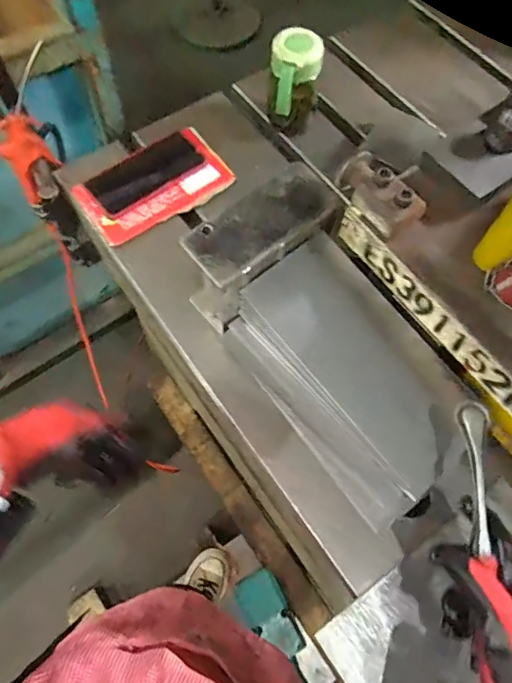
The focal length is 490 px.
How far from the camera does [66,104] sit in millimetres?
954

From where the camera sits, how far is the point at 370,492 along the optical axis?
519mm

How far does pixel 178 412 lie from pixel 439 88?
0.954m

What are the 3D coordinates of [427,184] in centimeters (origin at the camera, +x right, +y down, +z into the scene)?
(18.6, -17.0, 52.9)

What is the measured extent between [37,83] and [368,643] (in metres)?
0.997

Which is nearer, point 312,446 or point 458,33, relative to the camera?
point 312,446

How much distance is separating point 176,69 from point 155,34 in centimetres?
15.9

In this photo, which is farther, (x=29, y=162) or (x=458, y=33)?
(x=458, y=33)

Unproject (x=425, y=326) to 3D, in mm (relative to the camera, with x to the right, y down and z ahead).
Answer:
(179, -16, 520)

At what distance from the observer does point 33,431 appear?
0.429 meters

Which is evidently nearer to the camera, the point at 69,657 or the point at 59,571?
the point at 69,657

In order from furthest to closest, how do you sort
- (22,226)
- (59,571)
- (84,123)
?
(59,571)
(22,226)
(84,123)

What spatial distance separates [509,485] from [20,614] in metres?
1.222

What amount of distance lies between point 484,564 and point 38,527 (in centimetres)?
137.2

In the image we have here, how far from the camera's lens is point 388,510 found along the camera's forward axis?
1.670ft

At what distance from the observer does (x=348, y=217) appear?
0.527m

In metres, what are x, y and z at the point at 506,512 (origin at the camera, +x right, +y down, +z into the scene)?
(0.269, 0.184, 0.527)

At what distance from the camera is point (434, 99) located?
2.553 feet

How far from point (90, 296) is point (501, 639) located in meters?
1.454

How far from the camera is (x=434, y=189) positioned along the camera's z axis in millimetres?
525

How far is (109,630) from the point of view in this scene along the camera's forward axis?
1.558 ft

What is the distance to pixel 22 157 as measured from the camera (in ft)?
2.205

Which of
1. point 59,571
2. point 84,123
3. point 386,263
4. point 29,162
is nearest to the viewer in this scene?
point 386,263
